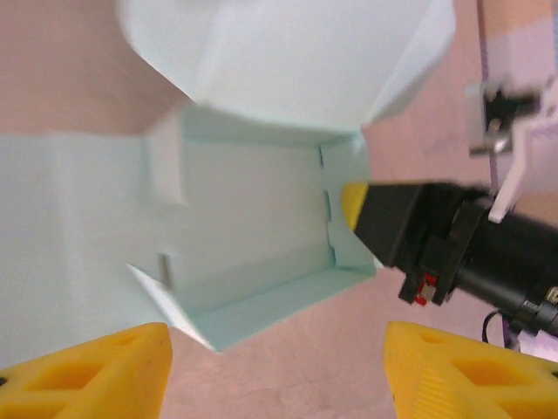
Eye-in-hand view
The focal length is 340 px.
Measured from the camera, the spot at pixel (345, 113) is 8.9 inches away.
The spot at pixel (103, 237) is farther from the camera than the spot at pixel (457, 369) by 4.3 inches.
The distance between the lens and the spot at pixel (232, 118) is 7.2 inches.
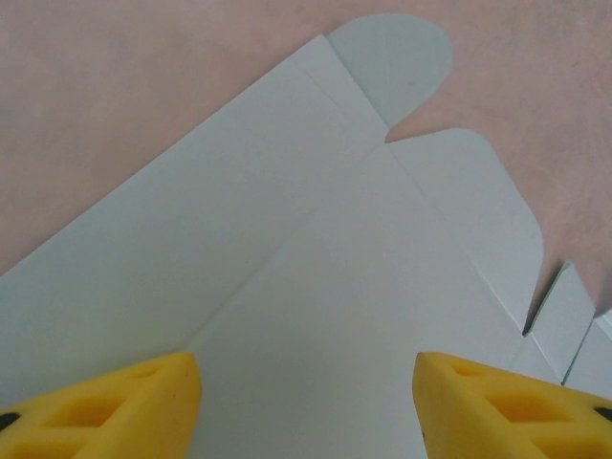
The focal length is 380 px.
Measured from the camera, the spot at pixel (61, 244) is 3.3 inches away.
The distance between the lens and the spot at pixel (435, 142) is 5.5 inches.
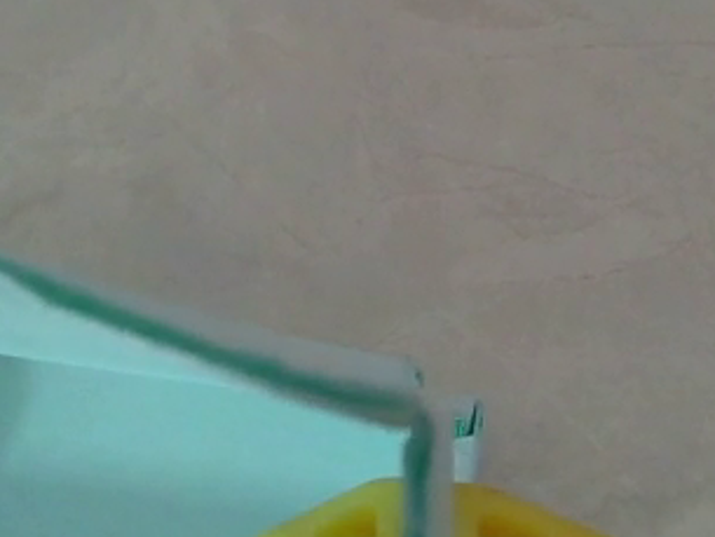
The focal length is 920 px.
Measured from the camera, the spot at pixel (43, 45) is 11.4 inches away.
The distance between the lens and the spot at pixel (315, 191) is 10.4 inches.
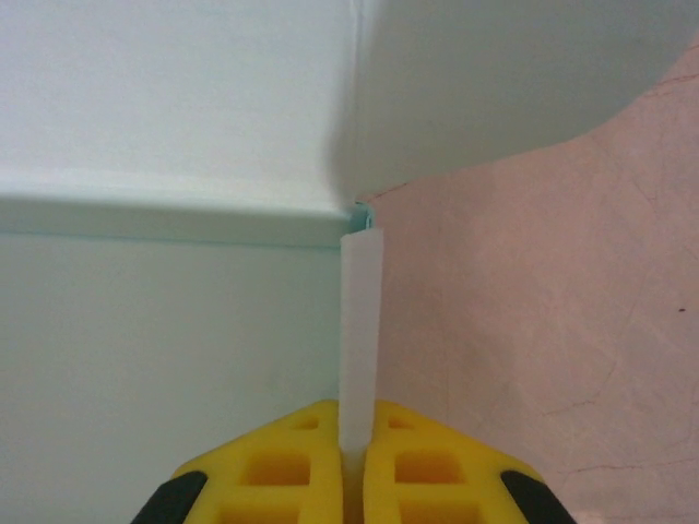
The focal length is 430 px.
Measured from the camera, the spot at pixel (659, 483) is 4.2 inches away.
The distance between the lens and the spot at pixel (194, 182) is 4.5 inches.
